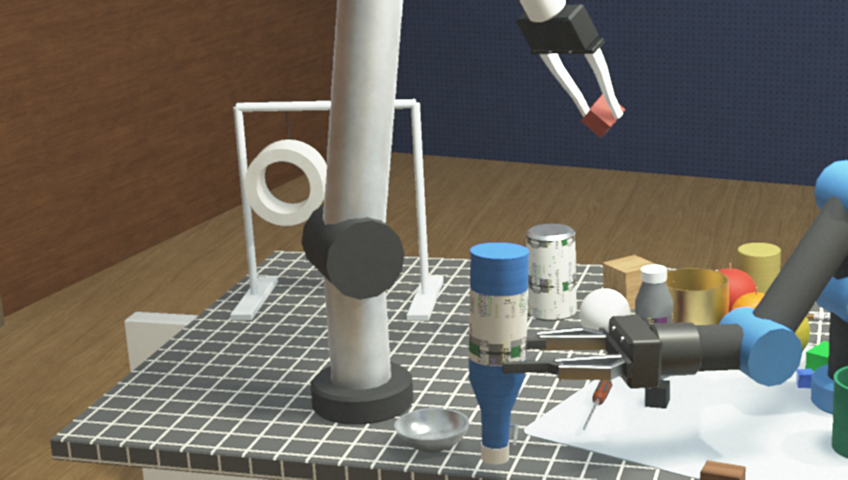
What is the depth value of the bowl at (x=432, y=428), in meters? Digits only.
1.67
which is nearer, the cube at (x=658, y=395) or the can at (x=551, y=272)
cube
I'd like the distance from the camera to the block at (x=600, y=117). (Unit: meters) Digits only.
1.75
